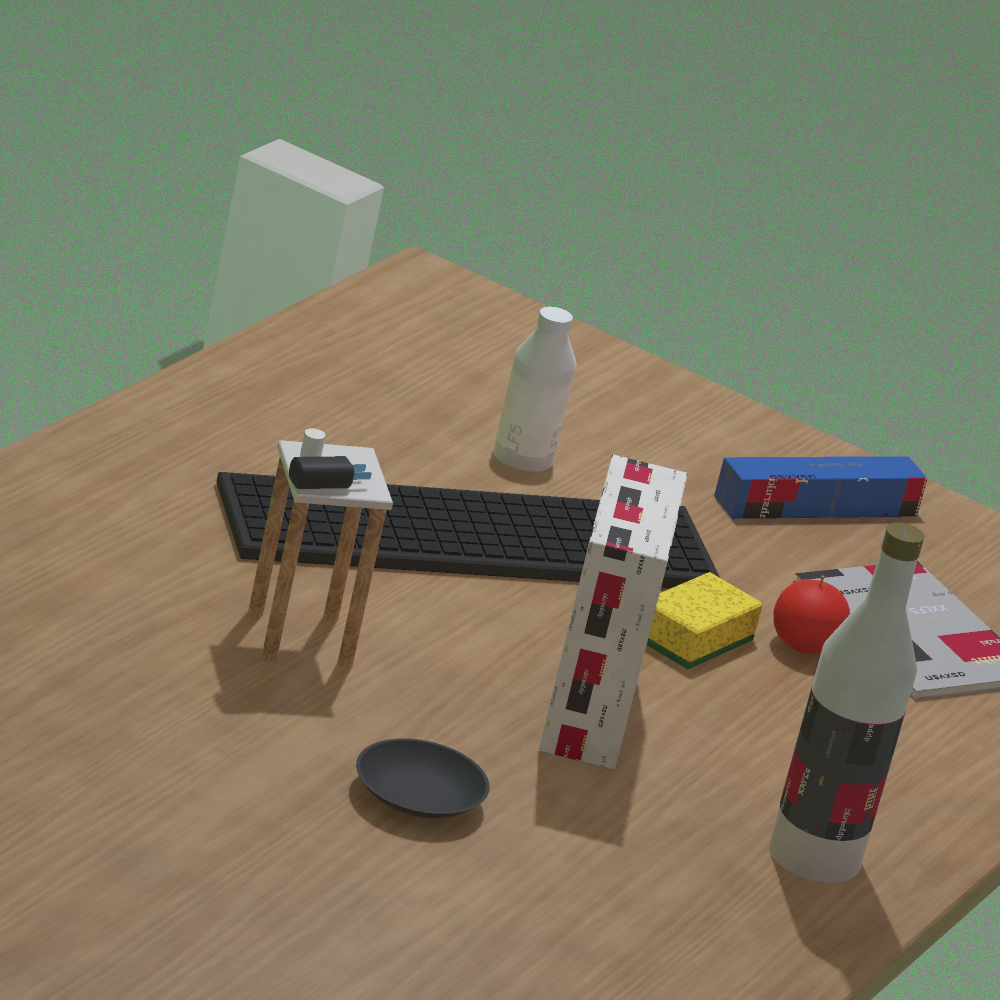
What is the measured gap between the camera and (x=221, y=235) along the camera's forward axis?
6.150m

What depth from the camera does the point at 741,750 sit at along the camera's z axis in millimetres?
3684

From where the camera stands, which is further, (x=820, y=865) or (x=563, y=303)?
(x=563, y=303)

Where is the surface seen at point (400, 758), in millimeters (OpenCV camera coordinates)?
(-79, 206, 3545)

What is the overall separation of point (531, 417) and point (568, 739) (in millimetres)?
492

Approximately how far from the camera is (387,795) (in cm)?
350.3

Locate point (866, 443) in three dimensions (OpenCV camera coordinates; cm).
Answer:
(49.4, -7.6, 598.9)

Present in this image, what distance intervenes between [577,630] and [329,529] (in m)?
0.355

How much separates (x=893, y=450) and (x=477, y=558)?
7.243 feet

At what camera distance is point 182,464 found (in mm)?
3922

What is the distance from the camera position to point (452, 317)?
14.090 feet

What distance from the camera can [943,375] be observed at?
20.432 feet

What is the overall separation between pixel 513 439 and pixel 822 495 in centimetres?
29.0

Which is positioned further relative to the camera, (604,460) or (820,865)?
(604,460)

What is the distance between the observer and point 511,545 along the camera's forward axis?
387.9 cm

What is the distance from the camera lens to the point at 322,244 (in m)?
5.447

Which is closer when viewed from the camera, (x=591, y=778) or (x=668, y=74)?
(x=591, y=778)
